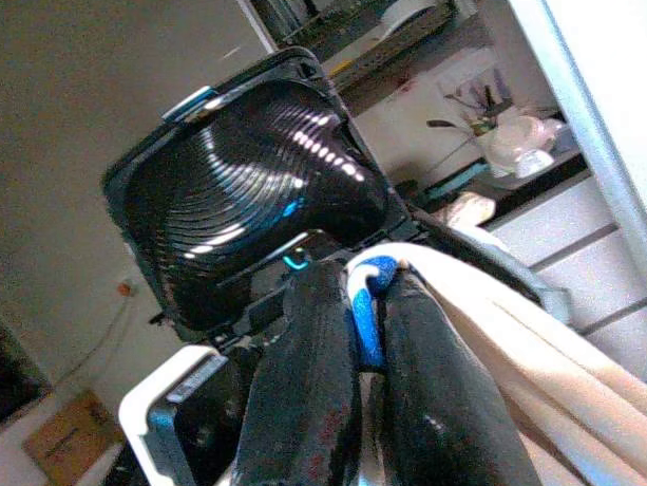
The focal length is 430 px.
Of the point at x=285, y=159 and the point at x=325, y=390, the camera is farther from the point at x=285, y=159.
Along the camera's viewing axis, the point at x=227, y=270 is 75 centimeters out.
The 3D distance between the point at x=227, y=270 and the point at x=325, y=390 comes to 71 centimeters.
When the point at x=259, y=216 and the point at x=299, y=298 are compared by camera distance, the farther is the point at x=259, y=216.
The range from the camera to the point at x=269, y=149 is 69 centimeters.
